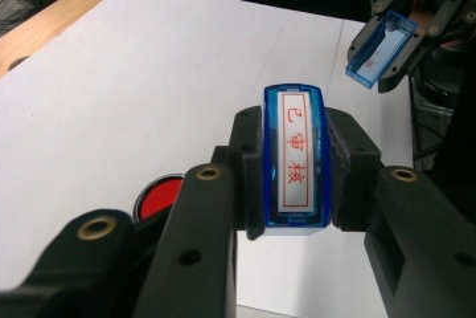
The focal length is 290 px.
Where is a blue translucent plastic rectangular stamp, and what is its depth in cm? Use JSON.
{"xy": [377, 53], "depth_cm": 19.5}
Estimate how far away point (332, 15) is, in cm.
52.0
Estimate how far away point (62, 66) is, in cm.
36.9
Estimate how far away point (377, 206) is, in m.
0.080
